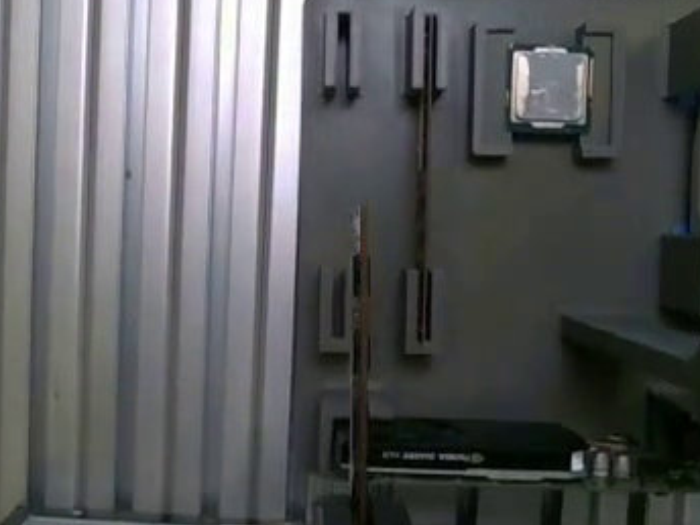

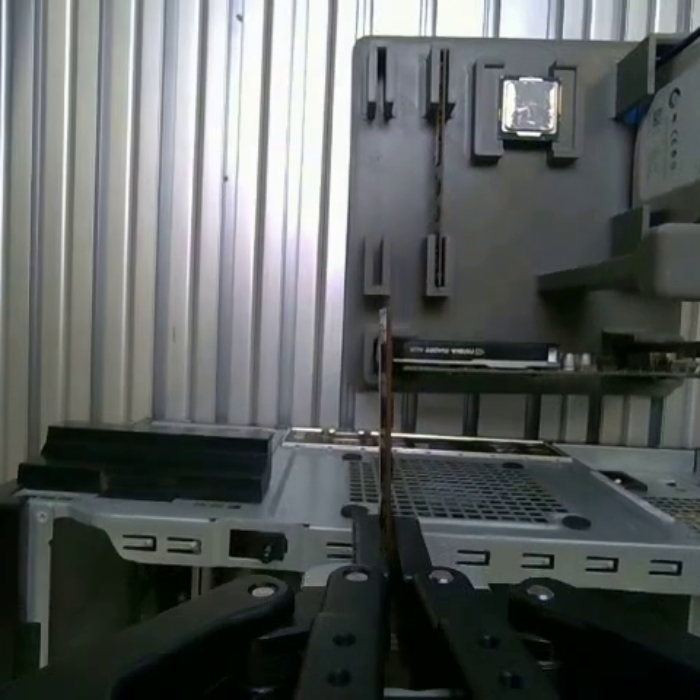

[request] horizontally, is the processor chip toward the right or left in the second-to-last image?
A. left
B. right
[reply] B
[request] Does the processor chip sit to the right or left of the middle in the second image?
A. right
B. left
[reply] A
